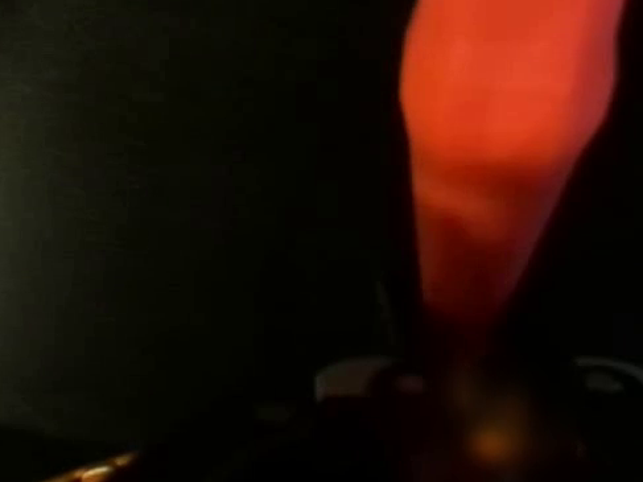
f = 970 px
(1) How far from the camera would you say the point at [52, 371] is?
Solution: 52.7 cm.
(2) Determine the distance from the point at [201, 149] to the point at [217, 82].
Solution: 3.6 cm.
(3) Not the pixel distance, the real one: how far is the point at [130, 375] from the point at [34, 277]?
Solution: 8.0 cm.
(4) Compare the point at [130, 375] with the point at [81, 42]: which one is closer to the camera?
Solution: The point at [81, 42].
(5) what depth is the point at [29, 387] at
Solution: 53.2 cm.
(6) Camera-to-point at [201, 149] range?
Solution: 45.1 cm.
